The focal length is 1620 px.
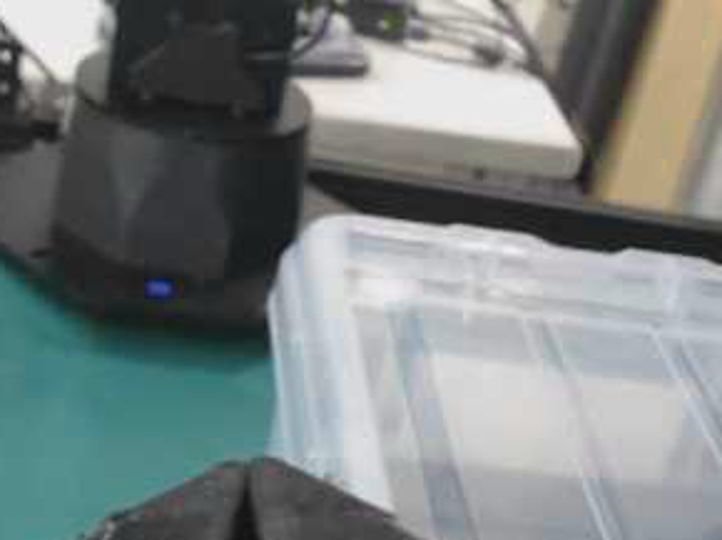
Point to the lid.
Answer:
(663,476)

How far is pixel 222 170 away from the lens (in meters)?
0.77

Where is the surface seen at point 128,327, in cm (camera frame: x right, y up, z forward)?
(-11.2, -2.7, 77.7)

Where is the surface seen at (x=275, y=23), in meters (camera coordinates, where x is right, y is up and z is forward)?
(-0.039, 0.111, 0.742)

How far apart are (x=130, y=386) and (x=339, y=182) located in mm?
279

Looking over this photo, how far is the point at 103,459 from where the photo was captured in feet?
2.20

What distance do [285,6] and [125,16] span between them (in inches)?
2.82

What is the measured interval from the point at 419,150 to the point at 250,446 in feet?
1.71

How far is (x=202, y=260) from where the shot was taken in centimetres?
78.7

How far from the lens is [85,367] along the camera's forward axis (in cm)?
73.6

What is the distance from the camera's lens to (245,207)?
2.571 feet

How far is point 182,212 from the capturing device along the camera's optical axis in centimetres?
77.4

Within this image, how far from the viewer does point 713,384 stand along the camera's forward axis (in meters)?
0.53

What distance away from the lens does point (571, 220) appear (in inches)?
38.73
